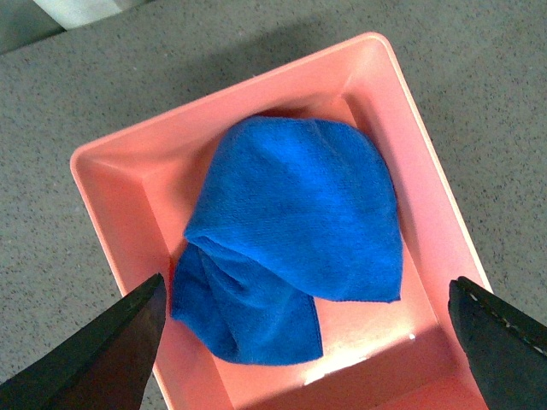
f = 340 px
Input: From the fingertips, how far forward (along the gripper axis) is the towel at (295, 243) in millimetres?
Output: 150
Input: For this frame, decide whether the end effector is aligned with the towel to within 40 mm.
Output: No.
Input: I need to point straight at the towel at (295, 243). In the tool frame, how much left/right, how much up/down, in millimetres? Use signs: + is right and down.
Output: 9, 93
